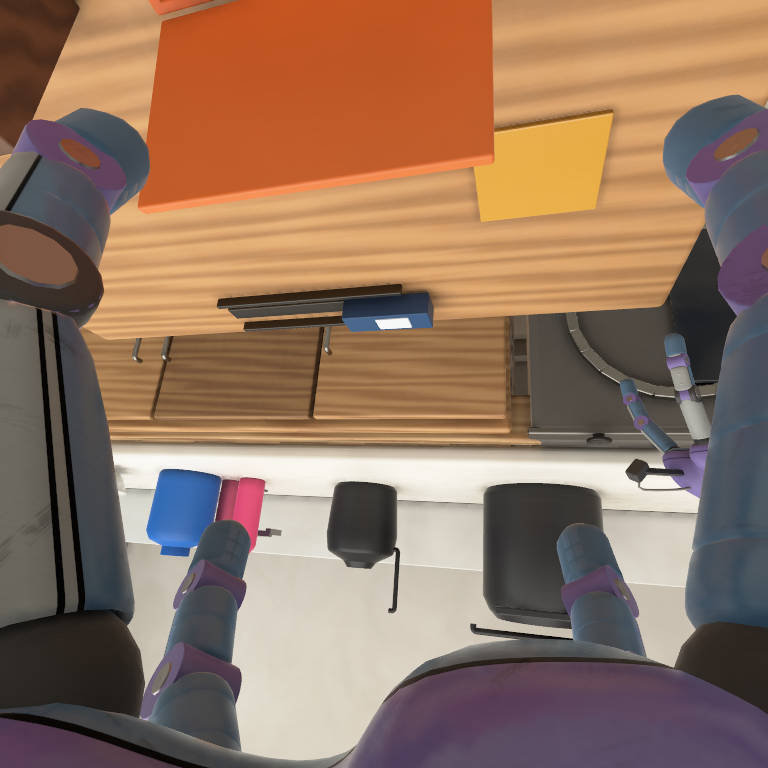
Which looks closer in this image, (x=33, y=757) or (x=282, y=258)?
(x=33, y=757)

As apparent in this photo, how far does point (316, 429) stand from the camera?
141.2cm

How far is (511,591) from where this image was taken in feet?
4.678

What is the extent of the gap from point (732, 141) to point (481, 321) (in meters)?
1.278

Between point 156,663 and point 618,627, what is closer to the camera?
point 618,627

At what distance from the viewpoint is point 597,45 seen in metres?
0.360

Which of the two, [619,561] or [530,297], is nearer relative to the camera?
[530,297]

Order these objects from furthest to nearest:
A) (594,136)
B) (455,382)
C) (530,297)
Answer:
1. (455,382)
2. (530,297)
3. (594,136)

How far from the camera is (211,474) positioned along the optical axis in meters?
1.842

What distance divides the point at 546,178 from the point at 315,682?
2.542 metres

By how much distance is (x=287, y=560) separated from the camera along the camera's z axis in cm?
259.8

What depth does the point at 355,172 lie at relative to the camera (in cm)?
26.5

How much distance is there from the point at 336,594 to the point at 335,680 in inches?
14.92

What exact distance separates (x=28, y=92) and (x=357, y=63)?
0.225 metres

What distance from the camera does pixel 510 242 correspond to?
1.915ft

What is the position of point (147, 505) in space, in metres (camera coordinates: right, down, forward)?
(-1.227, 0.631, 2.518)

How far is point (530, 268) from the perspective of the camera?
2.069 ft

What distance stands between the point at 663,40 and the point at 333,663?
260.9cm

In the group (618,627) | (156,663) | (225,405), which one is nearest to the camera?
(618,627)

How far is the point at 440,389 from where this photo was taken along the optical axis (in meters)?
1.317

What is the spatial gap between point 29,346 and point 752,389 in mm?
95

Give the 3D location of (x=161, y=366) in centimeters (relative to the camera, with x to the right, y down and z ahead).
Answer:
(-73.8, -5.8, 161.0)

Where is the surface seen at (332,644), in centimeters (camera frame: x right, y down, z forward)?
(-25.4, 128.3, 239.0)
